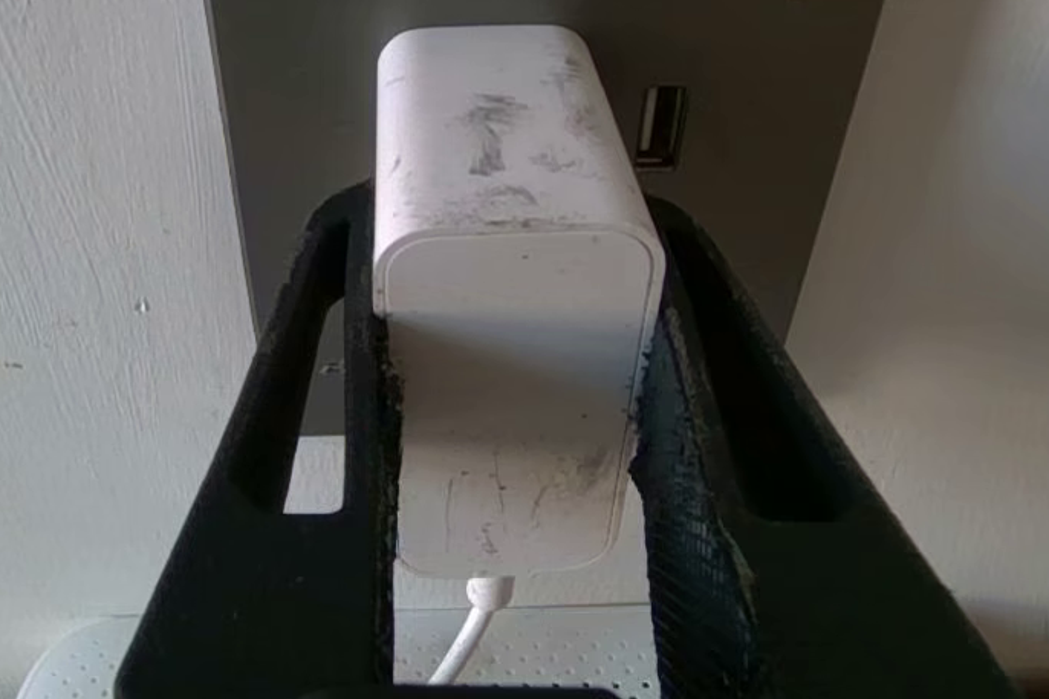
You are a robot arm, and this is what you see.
Input: Can you estimate how wide the white adapter actually is? Answer in millimeters. Use a full sentence.
Output: The white adapter has a width of 30 mm.
Input: Estimate the physical length of the white adapter from the picture. Answer in millimeters. Use a full sentence.
Output: The longest measurement of the white adapter is around 72 mm.
Input: Judging from the image, how far is the white router from the dark grey wall socket? Answer in millimeters. Use a full sentence.
Output: distance from the white router to the dark grey wall socket is roughly 138 mm
Input: If you measured from the camera, would the white adapter or the white router be closer? Use a full sentence.
Output: Comparing the white adapter with the white router, the nearer to the camera is the white adapter.
